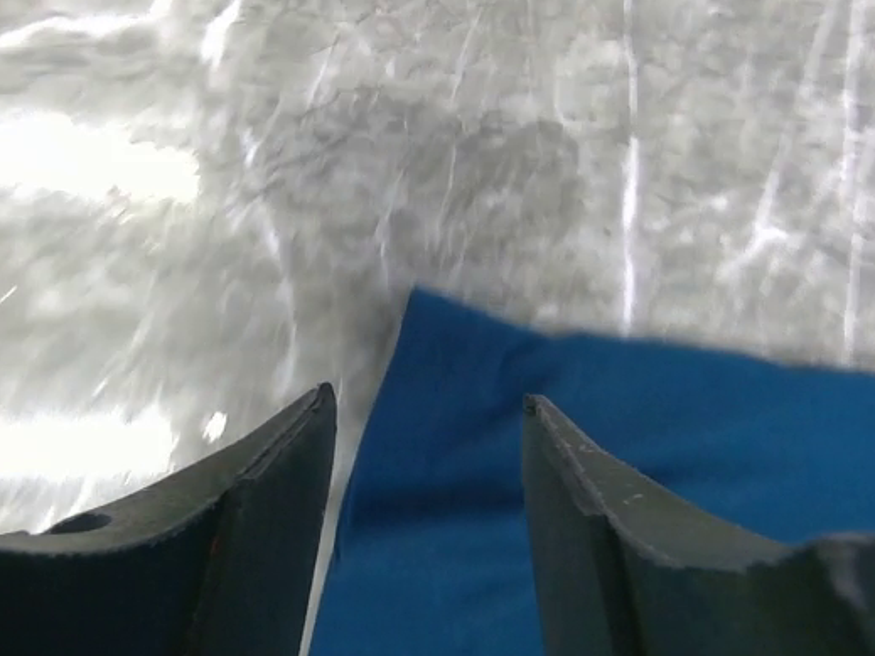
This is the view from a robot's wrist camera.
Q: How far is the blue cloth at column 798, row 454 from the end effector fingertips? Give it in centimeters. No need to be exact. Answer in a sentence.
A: Right now, the blue cloth is 20 centimetres from the gripper tips.
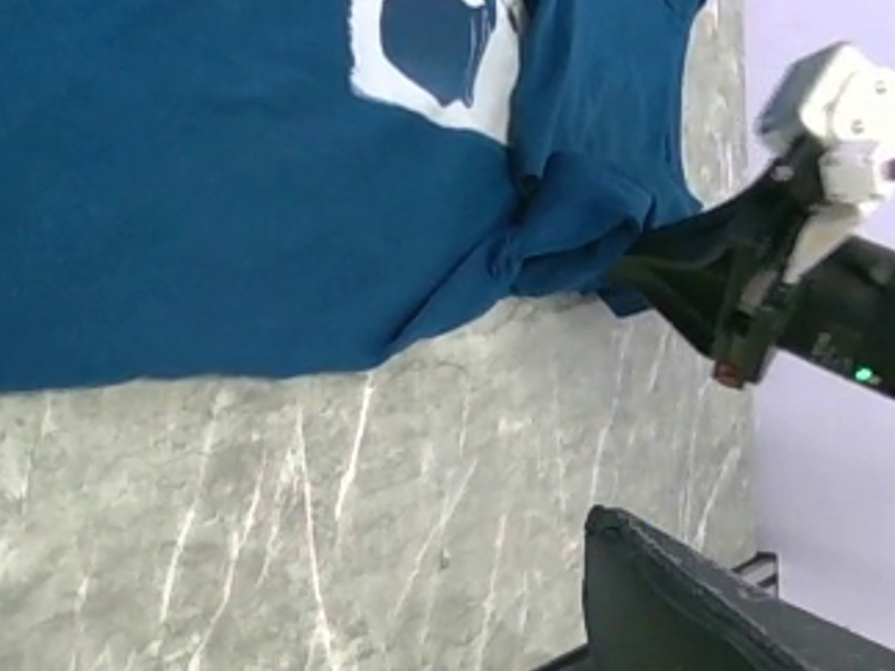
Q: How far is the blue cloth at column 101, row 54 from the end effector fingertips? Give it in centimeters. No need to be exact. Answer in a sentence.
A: Right now, the blue cloth is 24 centimetres from the gripper tips.
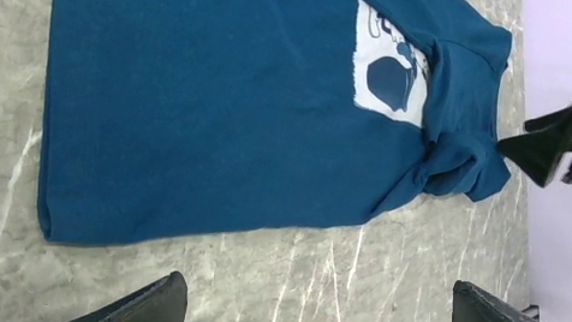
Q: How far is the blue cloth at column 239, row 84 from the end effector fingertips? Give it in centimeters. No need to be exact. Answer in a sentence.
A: Right now, the blue cloth is 24 centimetres from the gripper tips.
